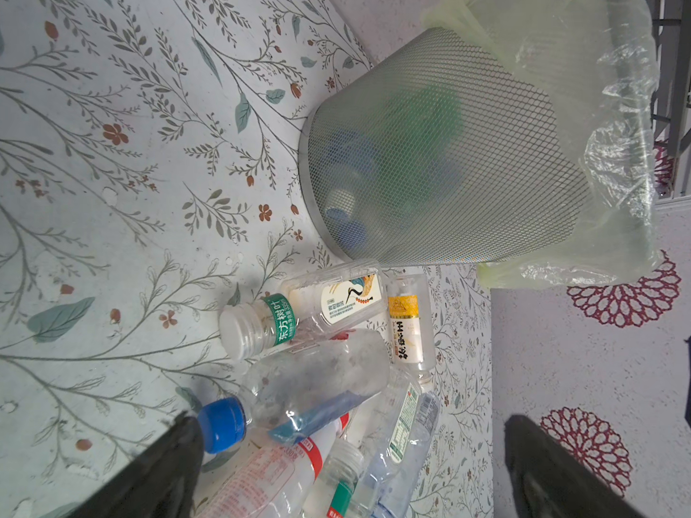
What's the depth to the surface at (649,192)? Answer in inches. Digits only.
7.1
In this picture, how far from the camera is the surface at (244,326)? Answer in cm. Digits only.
24.8
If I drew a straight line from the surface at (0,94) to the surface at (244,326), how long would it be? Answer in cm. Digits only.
19.2
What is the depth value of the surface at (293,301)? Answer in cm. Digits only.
28.1
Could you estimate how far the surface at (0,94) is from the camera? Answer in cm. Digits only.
18.8
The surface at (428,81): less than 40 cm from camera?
yep
